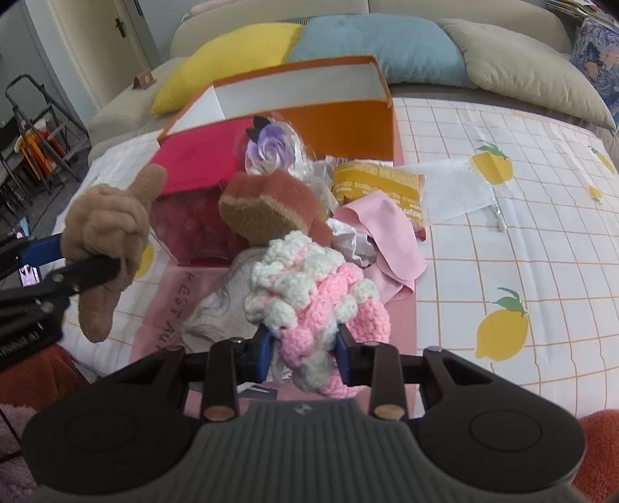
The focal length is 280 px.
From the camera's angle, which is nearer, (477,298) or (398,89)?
(477,298)

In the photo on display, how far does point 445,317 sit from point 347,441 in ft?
0.750

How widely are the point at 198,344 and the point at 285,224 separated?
0.145m

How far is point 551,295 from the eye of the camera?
220 mm

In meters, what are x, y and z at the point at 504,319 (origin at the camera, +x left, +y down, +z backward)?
(-0.188, 0.055, -0.223)

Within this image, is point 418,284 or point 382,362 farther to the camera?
point 418,284

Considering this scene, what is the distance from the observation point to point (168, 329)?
0.287 meters

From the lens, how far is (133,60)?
6.677ft

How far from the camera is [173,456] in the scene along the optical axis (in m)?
0.040

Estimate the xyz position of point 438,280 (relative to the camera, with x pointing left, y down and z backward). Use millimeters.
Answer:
(-130, 19, -263)

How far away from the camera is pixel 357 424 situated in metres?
0.052

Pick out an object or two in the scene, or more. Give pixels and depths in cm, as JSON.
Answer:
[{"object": "orange box", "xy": [341, 112], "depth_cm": 27.7}, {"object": "brown sponge-like plush", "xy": [271, 205], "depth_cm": 19.5}, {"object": "counter", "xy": [503, 240], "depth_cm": 27.2}]

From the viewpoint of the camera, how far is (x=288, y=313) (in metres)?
0.121

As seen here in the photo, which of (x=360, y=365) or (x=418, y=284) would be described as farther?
(x=418, y=284)

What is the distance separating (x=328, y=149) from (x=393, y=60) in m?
0.367

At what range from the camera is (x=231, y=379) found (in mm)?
70

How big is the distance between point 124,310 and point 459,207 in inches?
16.90

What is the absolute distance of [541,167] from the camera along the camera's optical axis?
1.068 ft
